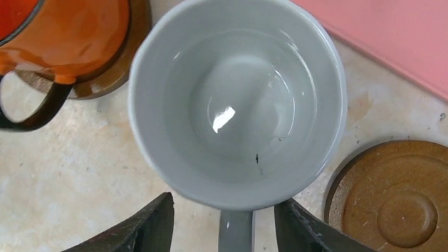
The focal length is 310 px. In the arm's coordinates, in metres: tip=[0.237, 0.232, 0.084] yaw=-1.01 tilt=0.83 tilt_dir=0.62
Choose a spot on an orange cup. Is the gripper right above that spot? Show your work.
Orange cup: pixel (38, 19)
Where the gripper would land: (224, 198)
Error right in the image: about -0.077 m
Error up in the image: about 0.078 m
Image right, in the arm's axes = (cos(yaw), sin(yaw)) = (cos(-1.01), sin(-1.01)) = (0.532, -0.847)
Image up, in the arm's axes = (-sin(yaw), cos(yaw)) = (0.847, 0.532)
Move = error right * image right + error up * image up = -0.077 * (0.532, -0.847) + 0.078 * (0.847, 0.532) = (0.025, 0.107) m
Goal = tip + move = (0.237, 0.232) + (0.025, 0.107) = (0.262, 0.339) m
Length of the move = sqrt(0.025^2 + 0.107^2) = 0.110 m
Lined up (within 0.02 m)? 0.110 >= 0.02, so no
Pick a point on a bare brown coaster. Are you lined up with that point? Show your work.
Bare brown coaster: pixel (409, 204)
Where the gripper would land: (224, 198)
Error right in the image: about 0.123 m
Error up in the image: about -0.015 m
Image right, in the arm's axes = (cos(yaw), sin(yaw)) = (cos(-1.01), sin(-1.01)) = (0.532, -0.847)
Image up, in the arm's axes = (-sin(yaw), cos(yaw)) = (0.847, 0.532)
Move = error right * image right + error up * image up = 0.123 * (0.532, -0.847) + (-0.015) * (0.847, 0.532) = (0.053, -0.112) m
Goal = tip + move = (0.237, 0.232) + (0.053, -0.112) = (0.290, 0.120) m
Length of the move = sqrt(0.053^2 + (-0.112)^2) = 0.124 m
Lined up (within 0.02 m)? 0.124 >= 0.02, so no
